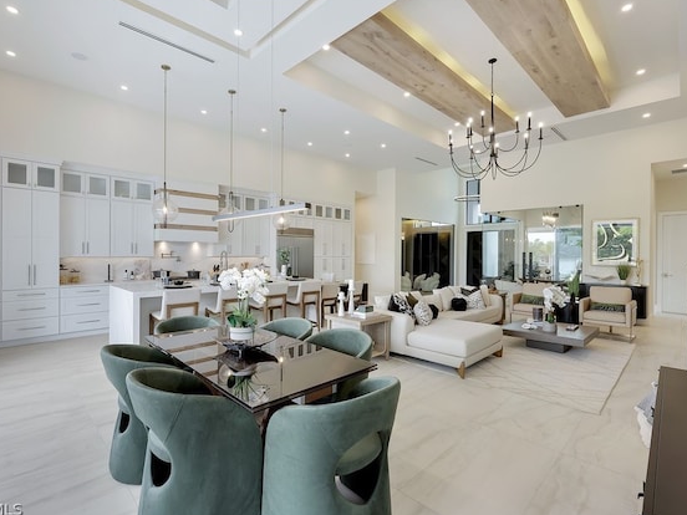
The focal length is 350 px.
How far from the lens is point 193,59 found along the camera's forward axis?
14.9 ft

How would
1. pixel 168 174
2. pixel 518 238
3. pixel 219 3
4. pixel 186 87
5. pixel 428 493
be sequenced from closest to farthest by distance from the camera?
pixel 428 493 → pixel 219 3 → pixel 186 87 → pixel 168 174 → pixel 518 238

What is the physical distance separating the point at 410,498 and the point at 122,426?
1934mm

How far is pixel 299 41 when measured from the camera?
4177 millimetres

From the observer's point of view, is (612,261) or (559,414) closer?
(559,414)

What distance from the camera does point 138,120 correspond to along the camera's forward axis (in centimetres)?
617

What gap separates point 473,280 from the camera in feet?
39.1

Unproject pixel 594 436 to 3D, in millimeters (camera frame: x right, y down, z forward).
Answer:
(1999, 1426, 2871)

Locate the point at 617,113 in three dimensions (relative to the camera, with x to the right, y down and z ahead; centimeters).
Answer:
(495, -260, 649)

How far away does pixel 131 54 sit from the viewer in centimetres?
445

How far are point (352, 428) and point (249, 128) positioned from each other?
6.84 metres

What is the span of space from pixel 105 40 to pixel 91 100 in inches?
77.3

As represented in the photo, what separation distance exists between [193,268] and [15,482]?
5.30 m

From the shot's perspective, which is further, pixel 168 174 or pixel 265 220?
pixel 265 220

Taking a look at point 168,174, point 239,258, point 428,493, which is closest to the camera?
point 428,493

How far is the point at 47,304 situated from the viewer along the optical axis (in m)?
5.27

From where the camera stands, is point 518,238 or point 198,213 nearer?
point 198,213

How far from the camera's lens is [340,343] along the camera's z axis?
2.73 meters

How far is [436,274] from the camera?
11.6m

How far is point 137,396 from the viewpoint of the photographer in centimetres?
153

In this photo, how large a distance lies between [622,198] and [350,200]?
6178mm

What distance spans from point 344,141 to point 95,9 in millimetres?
5006

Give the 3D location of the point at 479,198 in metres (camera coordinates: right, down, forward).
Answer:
(3.84, -1.68, 10.04)
